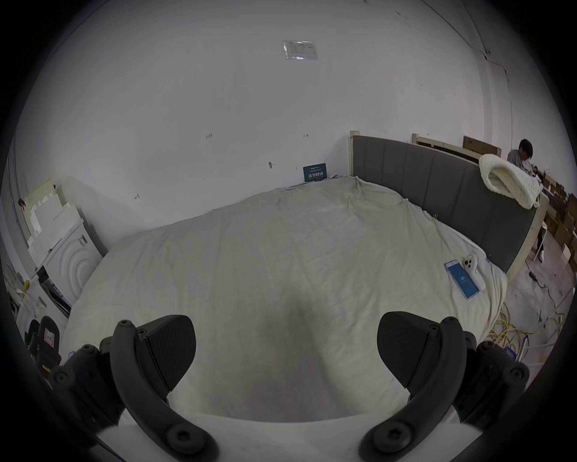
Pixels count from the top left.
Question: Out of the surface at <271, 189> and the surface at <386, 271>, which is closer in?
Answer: the surface at <386, 271>

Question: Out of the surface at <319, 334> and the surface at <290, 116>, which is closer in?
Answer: the surface at <319, 334>

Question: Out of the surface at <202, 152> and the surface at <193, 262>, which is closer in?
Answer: the surface at <193, 262>

